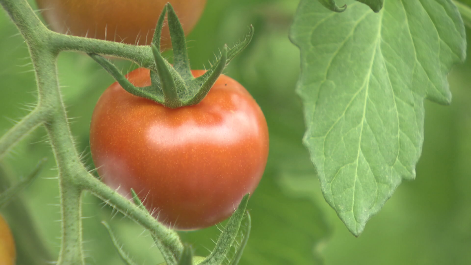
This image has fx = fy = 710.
Give me the width of the ripe tomato fruit seen at [181, 150], please.
=> The physical width of the ripe tomato fruit seen at [181, 150] comes out to 1.5 in.
How far into the scene is the curved stem seen at [138, 216], counting from the camera?
=> The curved stem seen at [138, 216] is at a depth of 6.2 in.
Determine the length of the curved stem seen at [138, 216].
=> The longest side of the curved stem seen at [138, 216] is approximately 1.1 in.
How much length does the pointed sepal seen at [124, 79] have?
=> From one end to the other, the pointed sepal seen at [124, 79] is roughly 0.8 in.
depth of the pointed sepal seen at [124, 79]
=> The distance from the camera to the pointed sepal seen at [124, 79] comes out to 6.3 in.
How far back from the lens is the ripe tomato fruit seen at [181, 150]?
=> From the lens, the ripe tomato fruit seen at [181, 150] is about 6.8 in away.
